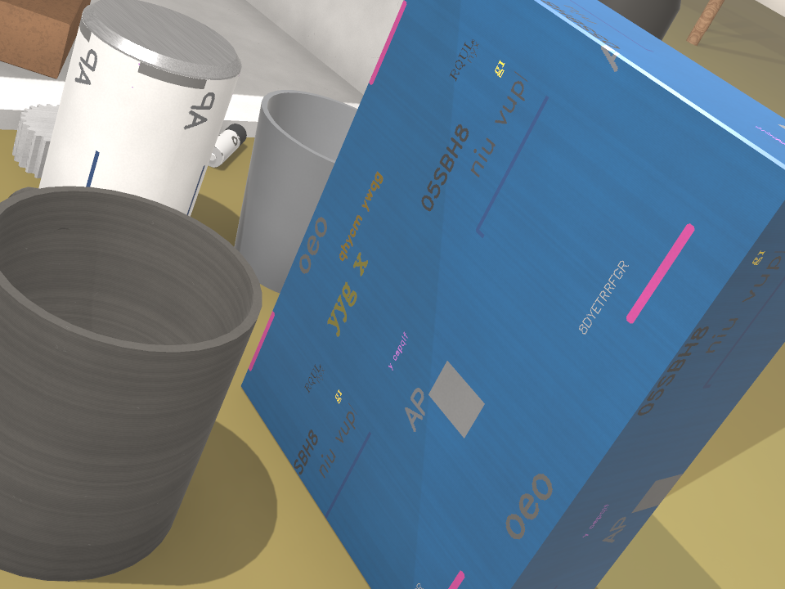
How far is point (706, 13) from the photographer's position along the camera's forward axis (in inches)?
80.66

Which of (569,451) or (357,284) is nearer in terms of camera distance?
(569,451)

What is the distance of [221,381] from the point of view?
279 millimetres

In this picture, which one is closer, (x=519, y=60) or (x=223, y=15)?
(x=519, y=60)

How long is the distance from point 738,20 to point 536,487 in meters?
3.226

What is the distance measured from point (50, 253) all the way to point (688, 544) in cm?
32.8

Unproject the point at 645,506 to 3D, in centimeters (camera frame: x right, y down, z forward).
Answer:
(8.6, 7.2, 31.1)

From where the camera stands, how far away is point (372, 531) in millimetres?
340

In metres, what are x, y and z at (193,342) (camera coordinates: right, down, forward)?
(-0.072, 0.017, 0.328)

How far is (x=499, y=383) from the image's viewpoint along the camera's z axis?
291 mm

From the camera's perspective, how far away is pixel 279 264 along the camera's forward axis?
1.562 feet

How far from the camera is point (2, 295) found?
245 millimetres

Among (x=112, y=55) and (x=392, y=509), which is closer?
(x=392, y=509)

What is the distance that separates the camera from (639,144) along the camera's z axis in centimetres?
25.1

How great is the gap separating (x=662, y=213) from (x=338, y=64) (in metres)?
0.590

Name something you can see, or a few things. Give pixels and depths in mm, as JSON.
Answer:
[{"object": "battery", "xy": [227, 144], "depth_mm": 583}, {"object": "mug", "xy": [103, 397], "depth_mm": 253}]

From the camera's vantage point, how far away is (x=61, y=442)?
0.853 ft

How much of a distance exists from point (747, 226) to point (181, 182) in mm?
281
